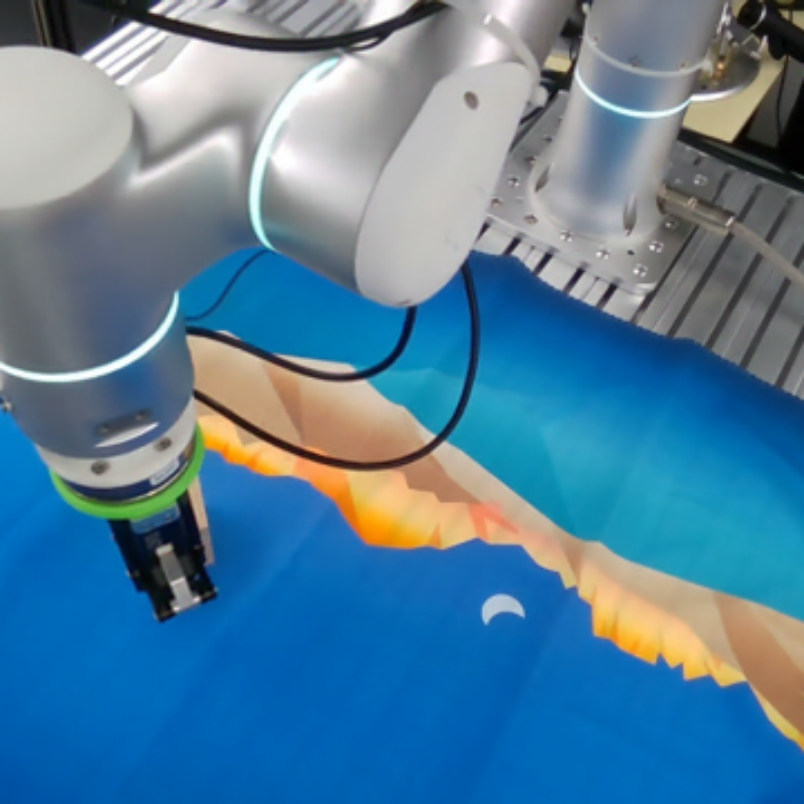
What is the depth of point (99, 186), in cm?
41.0
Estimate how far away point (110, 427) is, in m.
0.515
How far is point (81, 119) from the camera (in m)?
0.386
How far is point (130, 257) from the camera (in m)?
0.447
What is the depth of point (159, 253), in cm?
46.8
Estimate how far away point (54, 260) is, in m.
0.420
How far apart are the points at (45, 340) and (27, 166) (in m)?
0.097
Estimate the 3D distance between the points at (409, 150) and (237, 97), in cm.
8.0
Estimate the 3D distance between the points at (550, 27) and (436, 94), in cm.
7.0
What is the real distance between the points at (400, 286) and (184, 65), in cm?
13.5
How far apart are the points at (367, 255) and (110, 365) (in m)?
0.136
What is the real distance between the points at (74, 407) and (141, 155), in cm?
14.2
